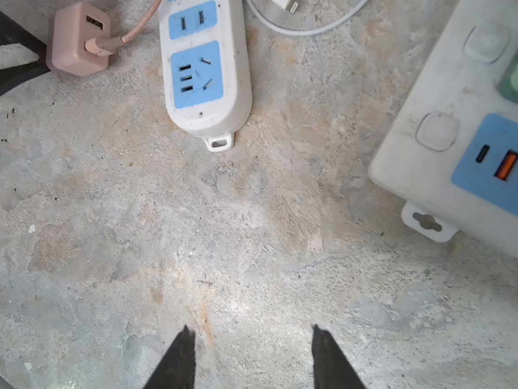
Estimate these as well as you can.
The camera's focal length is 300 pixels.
Question: what's the side-to-side gap from the fingers to the power strip seen at (x=201, y=15)
Report lengths in centimetres. Count right as positive.
Answer: -2.9

Question: how much up/down does the arm need to go, in the gripper frame, to face the plug seen at (x=83, y=22) straight on
Report lengths in centimetres. Use signs: + is up.
Answer: +8.4

Question: How far forward, along the gripper's axis, is the plug seen at (x=83, y=22) from the tips of the jaws in centimetres?
Answer: 18.6

Question: quick check: the plug seen at (x=83, y=22) left or right of the tool tip
Answer: left

